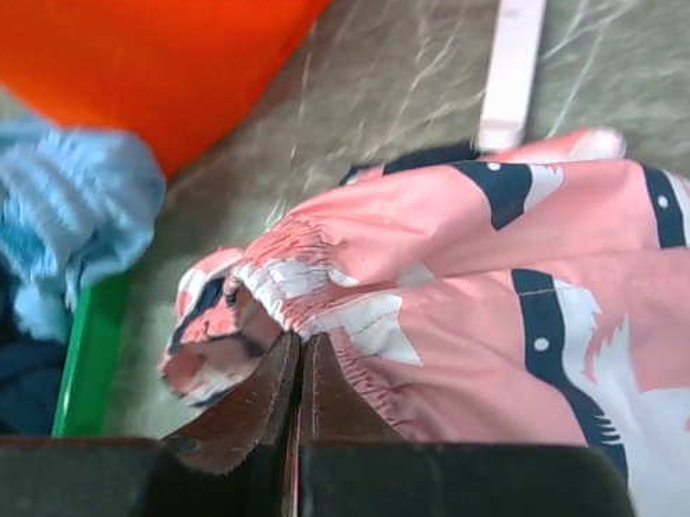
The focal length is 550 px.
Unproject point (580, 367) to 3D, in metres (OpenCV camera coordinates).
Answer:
(0.079, 0.037, 0.185)

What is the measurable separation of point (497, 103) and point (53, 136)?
303 mm

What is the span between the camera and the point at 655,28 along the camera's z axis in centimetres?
37.3

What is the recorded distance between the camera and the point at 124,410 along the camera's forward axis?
1.524 ft

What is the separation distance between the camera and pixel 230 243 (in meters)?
0.451

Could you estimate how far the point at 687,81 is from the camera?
36.3 centimetres

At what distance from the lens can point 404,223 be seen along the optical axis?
0.179 meters

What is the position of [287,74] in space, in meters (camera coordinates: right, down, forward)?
(-0.048, -0.153, 0.457)

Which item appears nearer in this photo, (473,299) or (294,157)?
(473,299)

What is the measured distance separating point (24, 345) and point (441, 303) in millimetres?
430

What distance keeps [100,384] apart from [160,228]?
0.143 meters

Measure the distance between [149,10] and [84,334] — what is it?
0.809 ft

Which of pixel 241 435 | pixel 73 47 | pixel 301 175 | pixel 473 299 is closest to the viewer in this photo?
pixel 241 435

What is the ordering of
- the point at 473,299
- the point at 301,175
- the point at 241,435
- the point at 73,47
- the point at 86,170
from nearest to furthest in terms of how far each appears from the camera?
the point at 241,435 → the point at 473,299 → the point at 73,47 → the point at 86,170 → the point at 301,175

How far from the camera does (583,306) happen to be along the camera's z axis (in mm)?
186

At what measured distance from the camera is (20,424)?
0.457m

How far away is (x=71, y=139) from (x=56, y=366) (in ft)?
0.688

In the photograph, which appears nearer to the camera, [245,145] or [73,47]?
[73,47]

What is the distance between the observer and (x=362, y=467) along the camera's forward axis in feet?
0.106

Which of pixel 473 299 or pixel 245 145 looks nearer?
pixel 473 299

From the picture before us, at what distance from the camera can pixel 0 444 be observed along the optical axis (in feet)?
0.107

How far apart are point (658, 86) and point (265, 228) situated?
295 mm

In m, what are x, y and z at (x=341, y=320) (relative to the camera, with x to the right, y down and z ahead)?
(-0.001, 0.018, 0.159)
